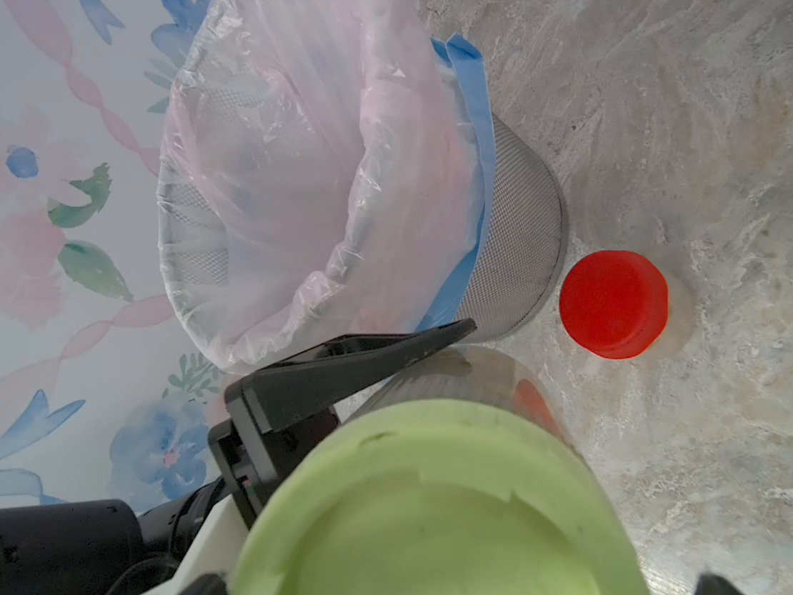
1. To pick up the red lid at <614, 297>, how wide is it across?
7.2cm
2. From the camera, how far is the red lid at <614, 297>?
32.5cm
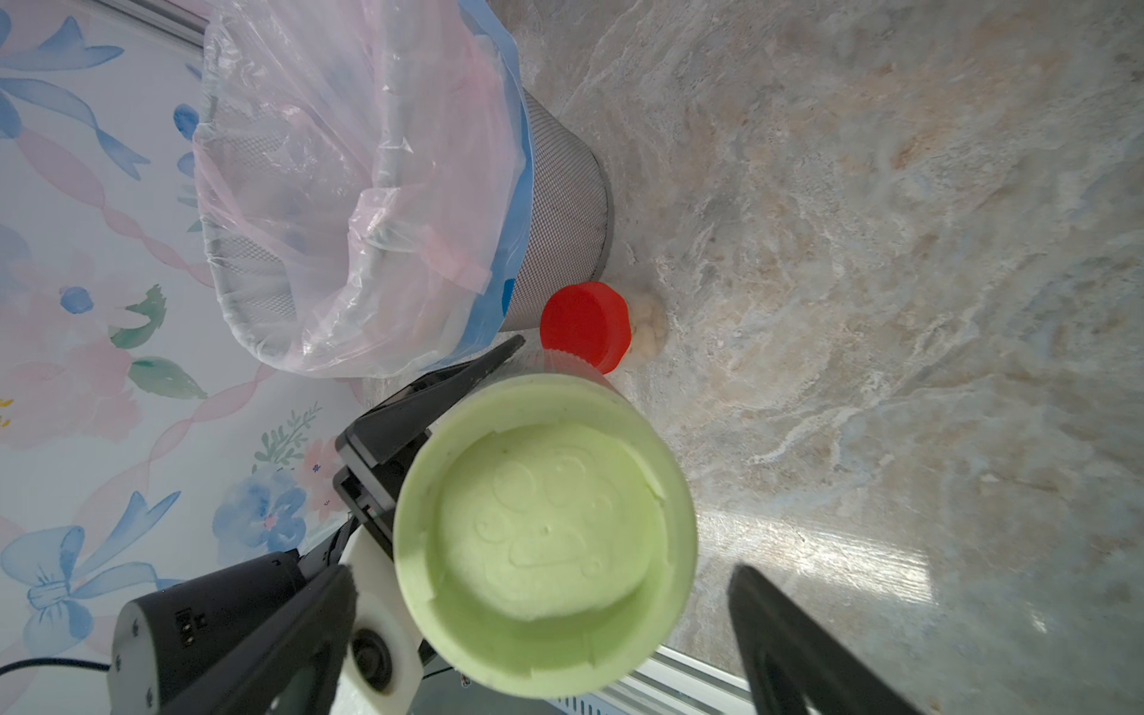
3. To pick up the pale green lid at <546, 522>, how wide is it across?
7.5cm
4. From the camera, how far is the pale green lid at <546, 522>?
10.5cm
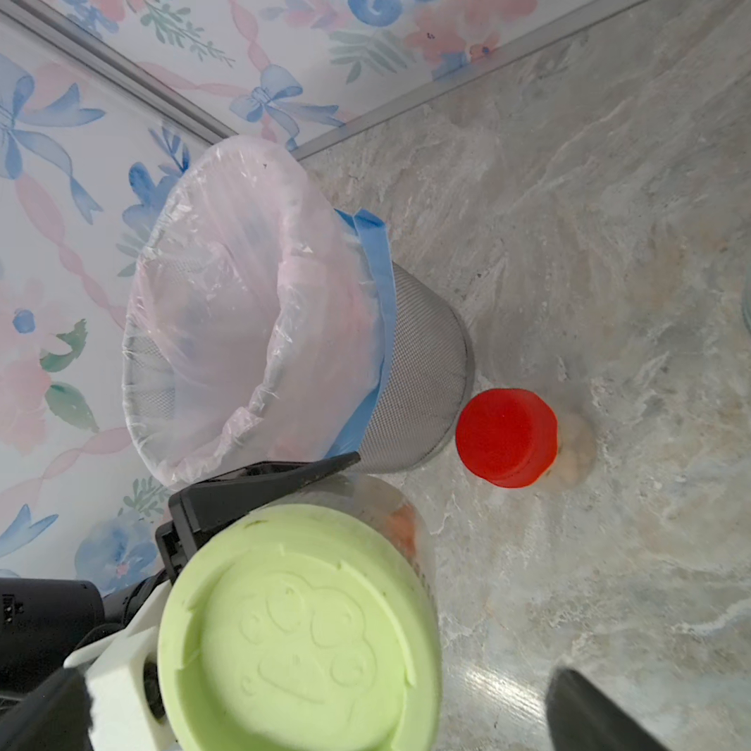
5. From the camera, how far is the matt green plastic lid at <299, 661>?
13.5cm
